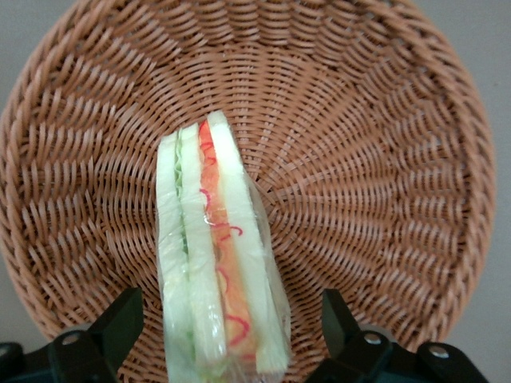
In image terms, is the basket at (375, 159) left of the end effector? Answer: No
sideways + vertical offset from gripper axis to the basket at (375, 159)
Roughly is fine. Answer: Move 10 cm right and 7 cm up.
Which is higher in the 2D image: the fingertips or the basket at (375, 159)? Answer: The basket at (375, 159) is higher in the 2D image.
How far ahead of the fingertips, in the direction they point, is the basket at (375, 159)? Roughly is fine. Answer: 7 cm in the pointing direction.
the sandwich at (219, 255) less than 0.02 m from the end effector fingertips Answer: No
